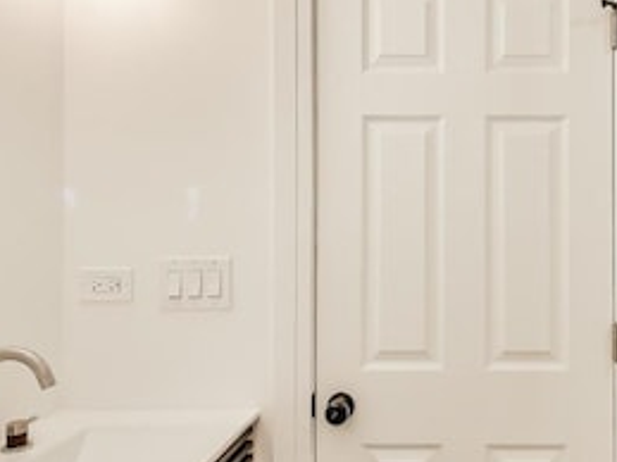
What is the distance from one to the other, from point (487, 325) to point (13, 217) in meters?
1.15

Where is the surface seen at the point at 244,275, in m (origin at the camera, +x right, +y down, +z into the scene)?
(-0.15, 0.12, 1.90)

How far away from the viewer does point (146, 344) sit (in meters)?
1.93

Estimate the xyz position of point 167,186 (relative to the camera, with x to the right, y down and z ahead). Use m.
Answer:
(-0.34, -0.11, 1.96)

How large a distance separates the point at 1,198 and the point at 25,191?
9cm

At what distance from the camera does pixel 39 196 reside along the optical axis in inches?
75.3

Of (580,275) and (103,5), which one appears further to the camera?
(103,5)

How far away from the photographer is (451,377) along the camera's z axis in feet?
5.73

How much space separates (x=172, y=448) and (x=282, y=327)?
399mm

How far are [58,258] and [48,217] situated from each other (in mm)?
109

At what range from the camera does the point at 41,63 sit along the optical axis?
6.38 feet

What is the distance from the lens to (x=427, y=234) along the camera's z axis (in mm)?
1790

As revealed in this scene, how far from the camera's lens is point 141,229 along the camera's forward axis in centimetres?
196

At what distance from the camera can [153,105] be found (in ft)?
6.49

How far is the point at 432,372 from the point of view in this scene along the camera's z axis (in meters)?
1.76

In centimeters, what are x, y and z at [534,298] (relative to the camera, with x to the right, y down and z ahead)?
(58, 17, 172)

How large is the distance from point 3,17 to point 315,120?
720 mm

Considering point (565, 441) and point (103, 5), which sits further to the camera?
point (103, 5)

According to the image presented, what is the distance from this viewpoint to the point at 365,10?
1879 mm

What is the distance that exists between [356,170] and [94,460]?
3.05ft
